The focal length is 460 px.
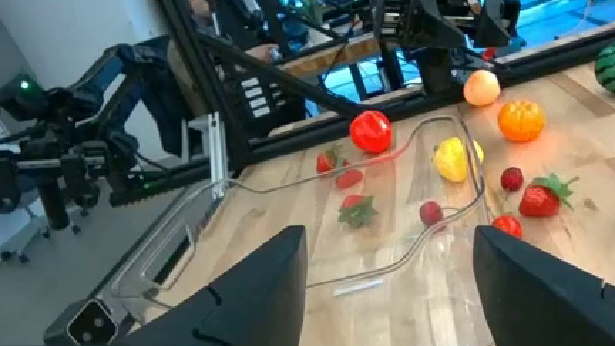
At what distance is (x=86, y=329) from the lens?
0.428 m

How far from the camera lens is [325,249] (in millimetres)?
471

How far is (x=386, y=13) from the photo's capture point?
0.522 metres

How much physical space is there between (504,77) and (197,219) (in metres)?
0.510

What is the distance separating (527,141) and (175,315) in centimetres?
51.9

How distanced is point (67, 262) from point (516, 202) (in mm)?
2932

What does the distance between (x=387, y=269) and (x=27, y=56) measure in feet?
13.758

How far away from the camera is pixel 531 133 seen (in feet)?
1.620

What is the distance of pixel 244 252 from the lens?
0.535m

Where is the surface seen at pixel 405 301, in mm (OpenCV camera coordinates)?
(76, 100, 353)

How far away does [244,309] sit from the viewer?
67 millimetres

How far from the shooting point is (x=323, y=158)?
668mm

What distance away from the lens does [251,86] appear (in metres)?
0.873

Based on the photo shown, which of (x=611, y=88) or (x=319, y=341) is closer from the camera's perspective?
(x=319, y=341)

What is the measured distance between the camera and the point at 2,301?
2672 millimetres

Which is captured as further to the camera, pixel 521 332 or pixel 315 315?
pixel 315 315

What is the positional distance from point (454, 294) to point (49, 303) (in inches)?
100.14

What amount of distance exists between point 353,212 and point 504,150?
0.624 feet

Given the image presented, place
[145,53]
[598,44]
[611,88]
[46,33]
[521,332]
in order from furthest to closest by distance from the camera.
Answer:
[46,33]
[145,53]
[598,44]
[611,88]
[521,332]

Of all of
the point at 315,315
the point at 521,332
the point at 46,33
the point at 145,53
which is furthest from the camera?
the point at 46,33

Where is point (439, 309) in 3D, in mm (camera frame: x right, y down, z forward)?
(97, 100, 330)

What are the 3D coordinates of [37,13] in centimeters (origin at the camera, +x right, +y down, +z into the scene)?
(-202.4, -120.7, 367.4)

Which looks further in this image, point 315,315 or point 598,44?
point 598,44
